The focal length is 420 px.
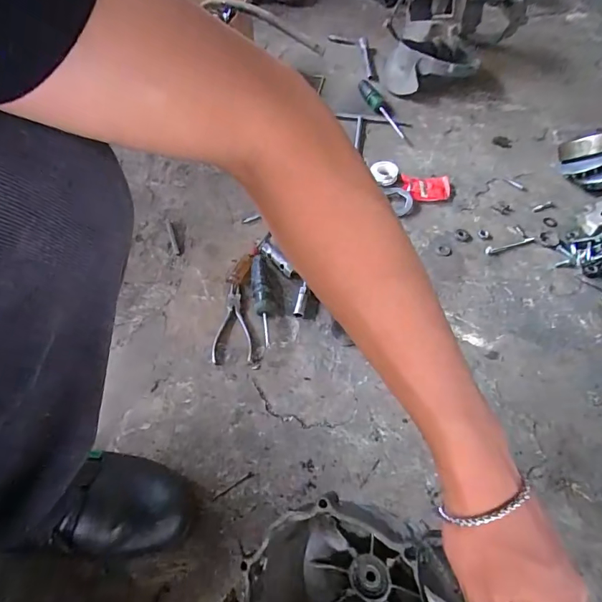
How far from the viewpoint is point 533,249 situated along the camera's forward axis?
0.693 m

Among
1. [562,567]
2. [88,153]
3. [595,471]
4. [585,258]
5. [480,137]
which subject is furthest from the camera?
[480,137]

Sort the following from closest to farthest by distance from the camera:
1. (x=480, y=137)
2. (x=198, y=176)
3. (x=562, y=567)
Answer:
(x=562, y=567), (x=198, y=176), (x=480, y=137)

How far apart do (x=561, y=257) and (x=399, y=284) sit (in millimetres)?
594

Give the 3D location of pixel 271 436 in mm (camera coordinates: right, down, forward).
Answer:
(-36, 167, 518)

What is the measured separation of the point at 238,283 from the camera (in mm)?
635

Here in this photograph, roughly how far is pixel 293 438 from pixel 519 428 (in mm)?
282

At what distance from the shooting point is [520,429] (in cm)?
52.4

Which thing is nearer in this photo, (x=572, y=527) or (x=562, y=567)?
(x=562, y=567)

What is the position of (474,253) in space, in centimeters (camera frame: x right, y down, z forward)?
(28.4, -7.8, 68.5)

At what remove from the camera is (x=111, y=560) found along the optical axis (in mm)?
425

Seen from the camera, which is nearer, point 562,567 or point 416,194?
point 562,567

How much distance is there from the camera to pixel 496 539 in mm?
237

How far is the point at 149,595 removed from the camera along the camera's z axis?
42.1 cm

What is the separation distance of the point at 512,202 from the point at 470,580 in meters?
0.675

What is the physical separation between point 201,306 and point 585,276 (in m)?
0.597

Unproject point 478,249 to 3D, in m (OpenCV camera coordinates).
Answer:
(0.291, -0.085, 0.689)

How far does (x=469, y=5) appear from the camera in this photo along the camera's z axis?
1.021 meters

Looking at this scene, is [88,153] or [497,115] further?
[497,115]

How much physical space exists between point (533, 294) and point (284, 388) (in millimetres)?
410

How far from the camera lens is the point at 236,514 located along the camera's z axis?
47.0 centimetres

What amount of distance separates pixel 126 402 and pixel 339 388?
10.81 inches

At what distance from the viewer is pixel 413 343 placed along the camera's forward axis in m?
0.226
